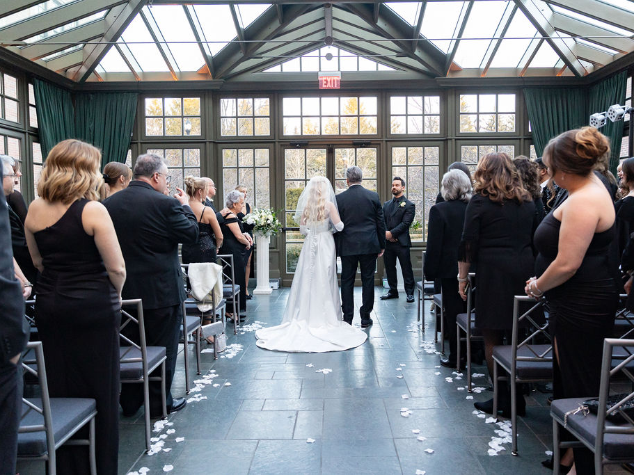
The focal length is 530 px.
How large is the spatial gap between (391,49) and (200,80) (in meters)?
3.21

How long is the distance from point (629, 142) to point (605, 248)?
5.33 m

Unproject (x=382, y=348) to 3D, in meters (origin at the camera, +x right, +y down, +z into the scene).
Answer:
(0.62, 1.06, 4.98)

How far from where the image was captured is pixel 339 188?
923 cm

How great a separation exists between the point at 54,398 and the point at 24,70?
6.83m

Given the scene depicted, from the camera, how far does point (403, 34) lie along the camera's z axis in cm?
836

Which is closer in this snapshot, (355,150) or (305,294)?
(305,294)

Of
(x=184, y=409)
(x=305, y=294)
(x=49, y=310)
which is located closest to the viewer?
(x=49, y=310)

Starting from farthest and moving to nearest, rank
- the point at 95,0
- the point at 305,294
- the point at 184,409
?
the point at 95,0 > the point at 305,294 > the point at 184,409

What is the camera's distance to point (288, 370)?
14.3ft

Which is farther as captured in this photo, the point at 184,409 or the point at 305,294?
the point at 305,294

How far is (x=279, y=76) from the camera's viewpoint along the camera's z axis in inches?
356

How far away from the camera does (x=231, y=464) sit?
8.83ft

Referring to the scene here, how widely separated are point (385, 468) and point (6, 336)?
190 centimetres

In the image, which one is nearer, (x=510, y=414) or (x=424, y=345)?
(x=510, y=414)

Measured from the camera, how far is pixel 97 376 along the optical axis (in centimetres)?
231

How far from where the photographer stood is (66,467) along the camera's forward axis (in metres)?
2.27

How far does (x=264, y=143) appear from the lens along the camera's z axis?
9177 millimetres

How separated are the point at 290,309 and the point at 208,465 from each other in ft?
9.56

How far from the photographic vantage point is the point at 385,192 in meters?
9.15

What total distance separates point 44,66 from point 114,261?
7.03 meters

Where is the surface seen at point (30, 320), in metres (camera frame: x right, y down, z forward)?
(-1.83, 0.53, 3.40)

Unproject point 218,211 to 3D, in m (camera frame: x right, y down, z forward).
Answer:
(-1.75, -0.47, 9.35)
